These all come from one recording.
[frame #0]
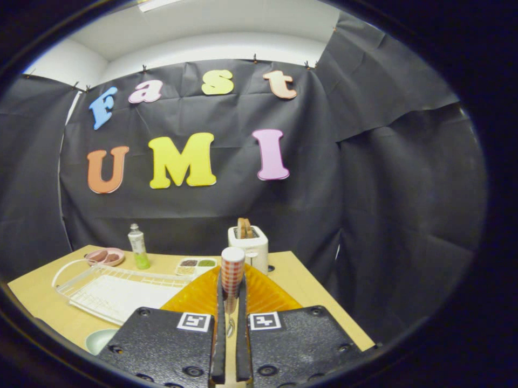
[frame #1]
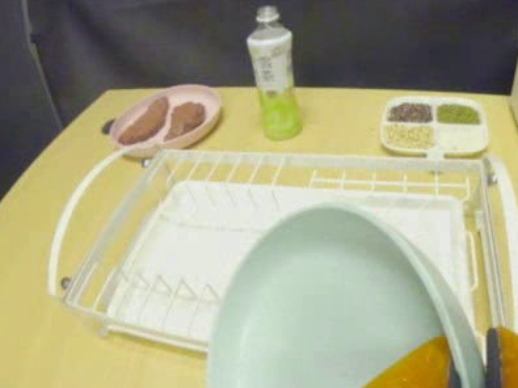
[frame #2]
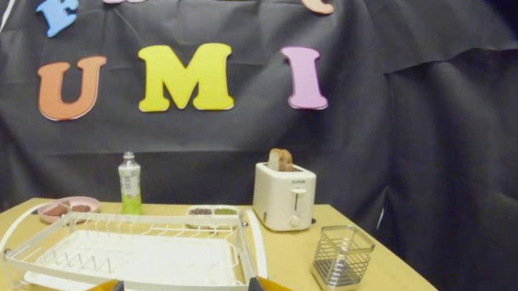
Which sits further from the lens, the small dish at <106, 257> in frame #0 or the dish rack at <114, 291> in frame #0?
small dish
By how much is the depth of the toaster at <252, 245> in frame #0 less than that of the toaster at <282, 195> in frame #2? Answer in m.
0.099
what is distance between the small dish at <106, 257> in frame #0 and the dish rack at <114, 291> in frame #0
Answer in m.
0.302
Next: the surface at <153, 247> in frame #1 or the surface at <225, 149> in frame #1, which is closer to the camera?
surface at <153, 247> in frame #1
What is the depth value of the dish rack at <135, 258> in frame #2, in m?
0.370
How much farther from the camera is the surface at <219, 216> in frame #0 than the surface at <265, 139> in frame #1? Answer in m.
0.156
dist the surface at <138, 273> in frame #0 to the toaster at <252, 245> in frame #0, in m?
0.370
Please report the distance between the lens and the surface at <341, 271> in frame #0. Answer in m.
0.805
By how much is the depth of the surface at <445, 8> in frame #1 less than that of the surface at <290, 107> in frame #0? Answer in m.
0.245
